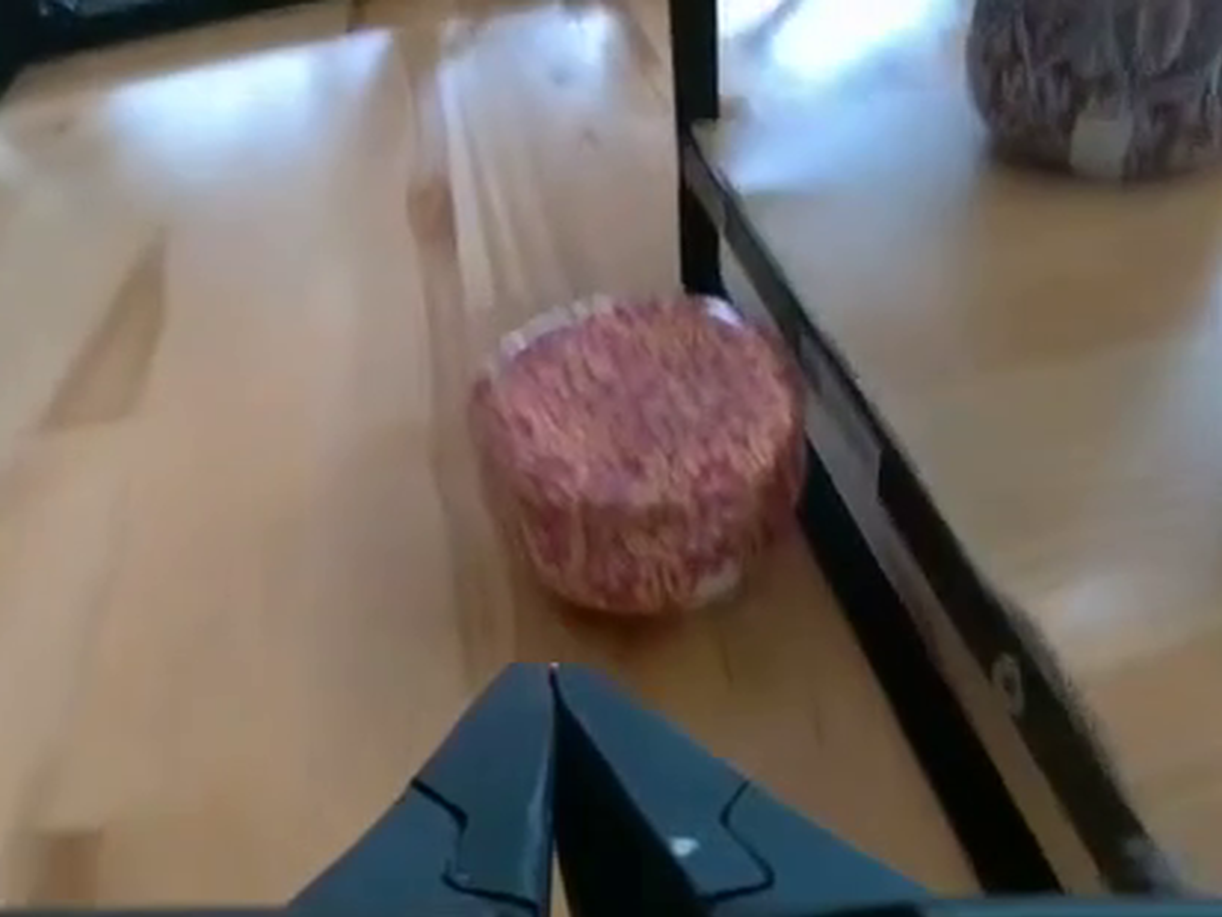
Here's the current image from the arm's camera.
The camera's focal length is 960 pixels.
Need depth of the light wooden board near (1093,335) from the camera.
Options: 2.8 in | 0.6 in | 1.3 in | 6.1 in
6.1 in
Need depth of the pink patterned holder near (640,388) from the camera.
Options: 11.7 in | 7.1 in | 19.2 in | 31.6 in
7.1 in
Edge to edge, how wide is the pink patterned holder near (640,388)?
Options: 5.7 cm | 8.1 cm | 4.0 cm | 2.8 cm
5.7 cm
